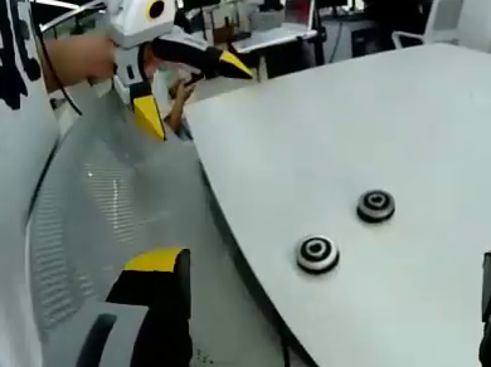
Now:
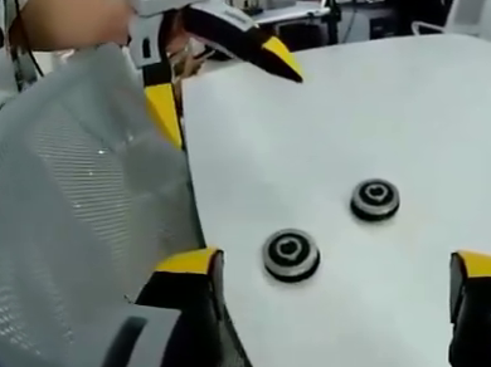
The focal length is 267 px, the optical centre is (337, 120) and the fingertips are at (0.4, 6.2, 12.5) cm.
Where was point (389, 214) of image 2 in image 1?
[388, 216]
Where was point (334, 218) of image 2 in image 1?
[344, 222]
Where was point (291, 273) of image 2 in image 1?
[318, 267]
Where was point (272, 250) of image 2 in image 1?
[303, 250]
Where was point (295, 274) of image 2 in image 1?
[321, 268]
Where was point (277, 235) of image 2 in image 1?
[306, 239]
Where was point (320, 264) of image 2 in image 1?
[339, 260]
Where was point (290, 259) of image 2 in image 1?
[317, 256]
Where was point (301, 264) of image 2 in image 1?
[326, 260]
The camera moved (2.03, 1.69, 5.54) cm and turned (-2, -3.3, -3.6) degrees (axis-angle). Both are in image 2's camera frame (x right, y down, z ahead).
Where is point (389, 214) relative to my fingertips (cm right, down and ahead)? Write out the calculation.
Same point in image 1: (388, 216)
Lens distortion: too large to triangulate
Estimated depth ≈ 22.0 cm
Right of the camera ≈ 4.5 cm
Down from the camera ≈ 8.2 cm
Offset = (right, down, depth) − fingertips = (4.5, 8.2, 22.0) − (0.4, 6.2, 12.5) = (4.1, 2.0, 9.5) cm
Is that point where the fingertips would close? no
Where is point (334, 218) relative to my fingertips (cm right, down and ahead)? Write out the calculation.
Same point in image 1: (344, 222)
Lens distortion: small
Without the rotation = (344, 222) rotated by (2, 3.3, 3.6) degrees = (353, 212)
Shift in x = 353 − 334 = 19 px
Pixels from centre = 353 − 337 = 16 px
Depth = (focal length × move right − pixels from centre × move ahead) / shift = (267 × 2.03 − 16 × 5.54) / 19 = (542.01 − 88.64) / 19 = 453.37 / 19 = 23.9 cm
Right of the camera ≈ -0.3 cm
Down from the camera ≈ 9.1 cm
Offset = (right, down, depth) − fingertips = (-0.3, 9.1, 23.9) − (0.4, 6.2, 12.5) = (-0.7, 2.9, 11.4) cm
Is that point where the fingertips would close? no
